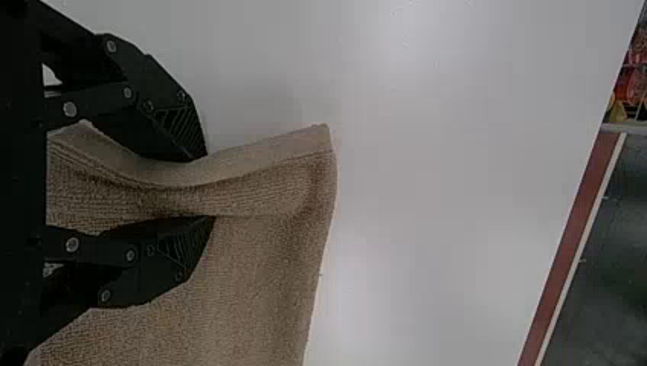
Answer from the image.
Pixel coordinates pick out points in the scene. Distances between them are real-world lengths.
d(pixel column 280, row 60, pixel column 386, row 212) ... 14 cm
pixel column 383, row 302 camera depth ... 29 cm
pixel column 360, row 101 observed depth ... 23 cm
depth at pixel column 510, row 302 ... 40 cm
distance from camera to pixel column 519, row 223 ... 37 cm
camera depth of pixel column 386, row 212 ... 27 cm
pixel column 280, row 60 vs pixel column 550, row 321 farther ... Pixel column 550, row 321
